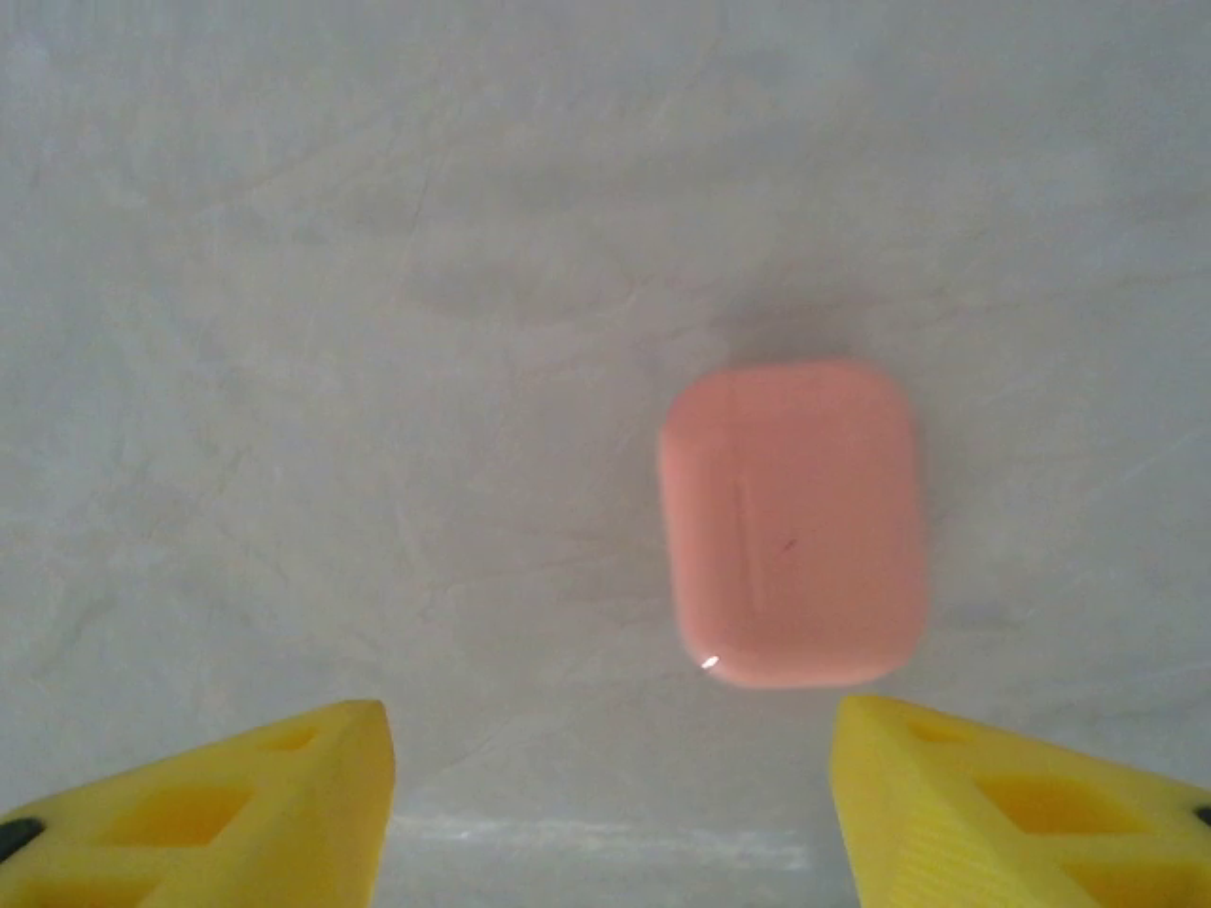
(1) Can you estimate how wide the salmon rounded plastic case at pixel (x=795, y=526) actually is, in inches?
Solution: 1.8 inches
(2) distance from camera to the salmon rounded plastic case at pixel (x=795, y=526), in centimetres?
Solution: 12.9 centimetres
